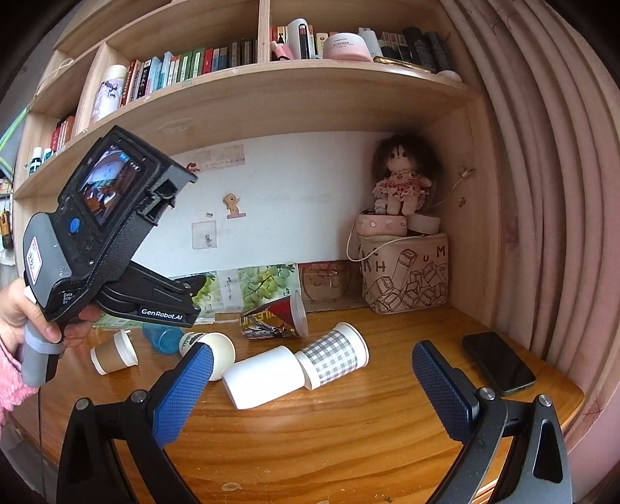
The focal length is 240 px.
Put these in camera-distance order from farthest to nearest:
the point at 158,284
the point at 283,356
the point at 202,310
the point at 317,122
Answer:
the point at 202,310
the point at 317,122
the point at 283,356
the point at 158,284

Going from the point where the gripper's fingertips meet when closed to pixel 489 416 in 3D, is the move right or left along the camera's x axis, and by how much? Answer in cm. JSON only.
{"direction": "right", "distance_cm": 5.5}

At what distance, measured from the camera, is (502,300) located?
340 millimetres

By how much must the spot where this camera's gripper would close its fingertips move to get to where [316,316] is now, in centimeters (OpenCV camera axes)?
(0.5, 5.7, 39.2)

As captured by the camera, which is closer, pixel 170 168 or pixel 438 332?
pixel 170 168

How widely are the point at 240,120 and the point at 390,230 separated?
1.293 ft

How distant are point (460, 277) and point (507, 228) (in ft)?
0.553

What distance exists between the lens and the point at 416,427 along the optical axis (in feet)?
0.652

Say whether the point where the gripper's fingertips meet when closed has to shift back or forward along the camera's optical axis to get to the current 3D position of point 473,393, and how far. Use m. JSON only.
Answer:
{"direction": "back", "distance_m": 0.065}

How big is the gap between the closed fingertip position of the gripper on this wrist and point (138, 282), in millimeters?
128

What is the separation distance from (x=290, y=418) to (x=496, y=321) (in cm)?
40.2

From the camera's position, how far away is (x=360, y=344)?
29.3 centimetres

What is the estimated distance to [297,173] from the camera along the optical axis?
55.4cm

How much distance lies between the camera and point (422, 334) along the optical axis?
0.392m

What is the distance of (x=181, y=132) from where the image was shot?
0.382m

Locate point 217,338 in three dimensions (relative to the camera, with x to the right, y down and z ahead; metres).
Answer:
(-0.139, 0.093, 0.319)

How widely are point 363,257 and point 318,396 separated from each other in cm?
33.7

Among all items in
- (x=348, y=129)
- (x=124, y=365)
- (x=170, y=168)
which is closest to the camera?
(x=170, y=168)

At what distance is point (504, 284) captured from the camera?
1.093 feet

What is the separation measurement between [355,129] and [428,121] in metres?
0.188

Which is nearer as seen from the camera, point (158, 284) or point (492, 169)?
point (158, 284)

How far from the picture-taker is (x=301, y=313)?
40.6 cm

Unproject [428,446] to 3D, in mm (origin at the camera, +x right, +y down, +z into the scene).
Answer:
(113, 169, 170)

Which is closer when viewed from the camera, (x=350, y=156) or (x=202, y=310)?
(x=350, y=156)

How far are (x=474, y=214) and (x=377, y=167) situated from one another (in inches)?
10.57

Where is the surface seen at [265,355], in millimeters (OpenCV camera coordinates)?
(-59, 100, 280)

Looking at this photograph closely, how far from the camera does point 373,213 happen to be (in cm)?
56.1
